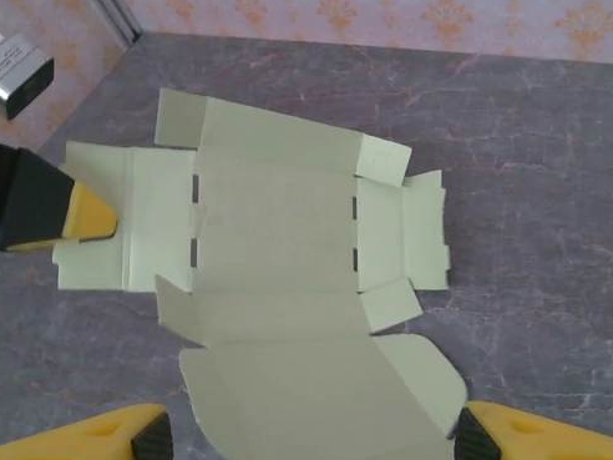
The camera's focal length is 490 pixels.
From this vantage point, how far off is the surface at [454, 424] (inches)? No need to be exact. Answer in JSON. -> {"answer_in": 13}
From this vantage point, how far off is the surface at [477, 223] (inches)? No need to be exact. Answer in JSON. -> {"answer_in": 17}
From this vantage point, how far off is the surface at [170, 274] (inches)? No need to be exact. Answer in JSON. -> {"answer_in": 13}
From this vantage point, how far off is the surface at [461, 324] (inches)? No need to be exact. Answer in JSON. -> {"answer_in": 15}
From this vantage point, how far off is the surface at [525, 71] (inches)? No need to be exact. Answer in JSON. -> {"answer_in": 20}
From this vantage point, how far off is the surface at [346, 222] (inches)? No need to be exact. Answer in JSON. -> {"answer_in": 16}
